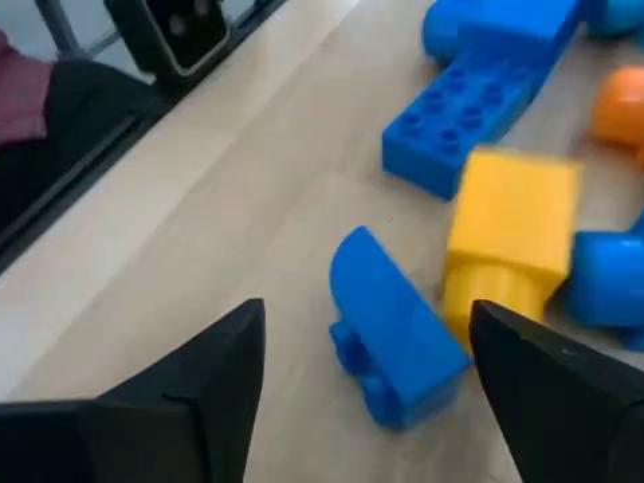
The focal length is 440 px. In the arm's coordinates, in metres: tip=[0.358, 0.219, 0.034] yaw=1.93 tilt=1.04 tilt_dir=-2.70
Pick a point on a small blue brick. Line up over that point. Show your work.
Small blue brick: at (393, 329)
Spot straight below the gripper: (373, 317)
Error right in the picture ≈ 0.004 m
Error up in the picture ≈ -0.004 m
Picture right, in the arm's axes = (cos(yaw), sin(yaw)) = (cos(1.93), sin(1.93)) = (-0.352, 0.936)
Picture up, in the arm's axes = (-sin(yaw), cos(yaw)) = (-0.936, -0.352)
Move = error right × picture right + error up × picture up = 0.004 × (-0.352, 0.936) + (-0.004) × (-0.936, -0.352) = (0.002, 0.005) m
Goal = tip + move = (0.358, 0.219) + (0.002, 0.005) = (0.360, 0.224) m
Length of the move = √(0.002² + 0.005²) = 0.005 m
Lined up to begin with (within 0.02 m)? 0.005 < 0.02, so yes
